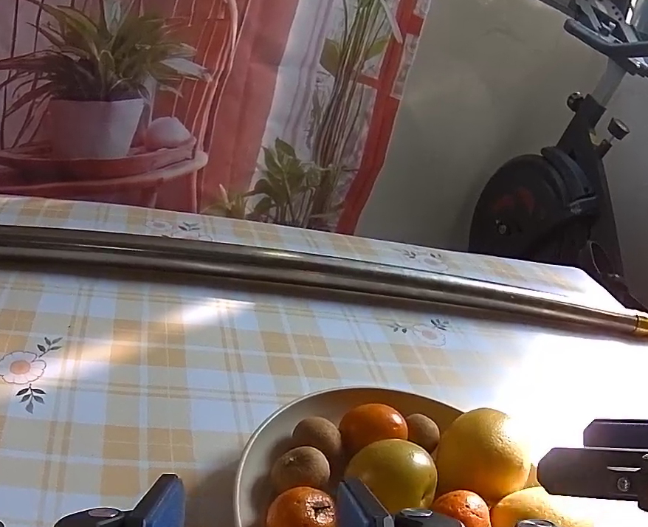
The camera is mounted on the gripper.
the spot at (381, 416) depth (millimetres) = 291
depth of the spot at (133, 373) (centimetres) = 31.9
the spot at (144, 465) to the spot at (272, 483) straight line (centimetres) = 6.7
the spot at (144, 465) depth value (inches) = 10.1
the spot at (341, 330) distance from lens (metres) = 0.431
